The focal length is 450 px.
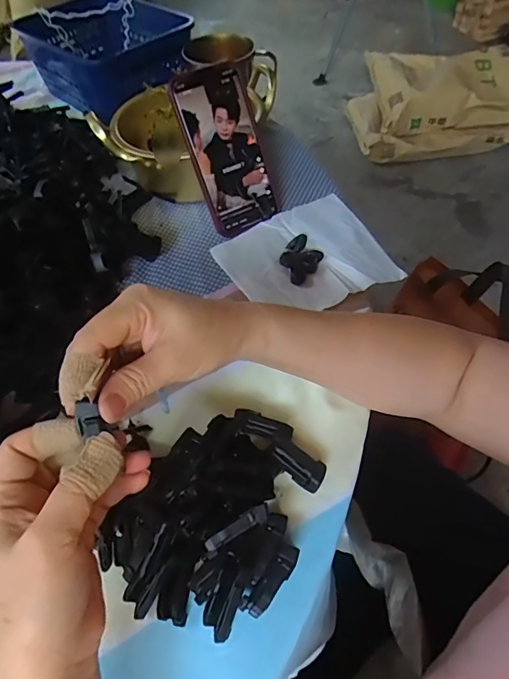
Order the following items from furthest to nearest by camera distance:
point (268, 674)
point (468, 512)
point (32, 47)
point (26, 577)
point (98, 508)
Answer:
point (32, 47) → point (468, 512) → point (268, 674) → point (98, 508) → point (26, 577)

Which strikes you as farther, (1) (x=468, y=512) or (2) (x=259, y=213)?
(1) (x=468, y=512)

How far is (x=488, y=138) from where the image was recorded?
1.937 meters

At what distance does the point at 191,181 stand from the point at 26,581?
40.9 centimetres

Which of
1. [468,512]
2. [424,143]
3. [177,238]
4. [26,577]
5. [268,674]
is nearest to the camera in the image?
[26,577]

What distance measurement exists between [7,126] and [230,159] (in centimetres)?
34.3

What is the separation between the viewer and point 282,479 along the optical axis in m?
0.331

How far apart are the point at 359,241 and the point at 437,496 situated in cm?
34.6

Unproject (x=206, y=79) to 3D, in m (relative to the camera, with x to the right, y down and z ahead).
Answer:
(-0.047, -0.258, 0.440)

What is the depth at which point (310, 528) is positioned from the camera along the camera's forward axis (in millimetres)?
314

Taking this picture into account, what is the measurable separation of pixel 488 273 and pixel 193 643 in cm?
62.2

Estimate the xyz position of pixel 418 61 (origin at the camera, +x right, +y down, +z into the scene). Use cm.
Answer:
(71.3, -121.3, 194.1)

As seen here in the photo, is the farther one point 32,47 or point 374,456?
point 32,47

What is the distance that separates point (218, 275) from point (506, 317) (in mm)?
509

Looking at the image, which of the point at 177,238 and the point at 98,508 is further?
the point at 177,238

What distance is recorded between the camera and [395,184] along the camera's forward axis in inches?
71.33

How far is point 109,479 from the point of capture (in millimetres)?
218

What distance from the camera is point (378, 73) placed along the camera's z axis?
2.144m

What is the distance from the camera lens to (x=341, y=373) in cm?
32.3

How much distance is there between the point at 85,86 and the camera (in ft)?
2.068

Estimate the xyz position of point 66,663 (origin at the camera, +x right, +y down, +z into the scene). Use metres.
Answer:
(-0.080, 0.137, 0.191)

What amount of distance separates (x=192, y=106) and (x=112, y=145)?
102 millimetres

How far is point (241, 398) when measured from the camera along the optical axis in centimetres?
36.3
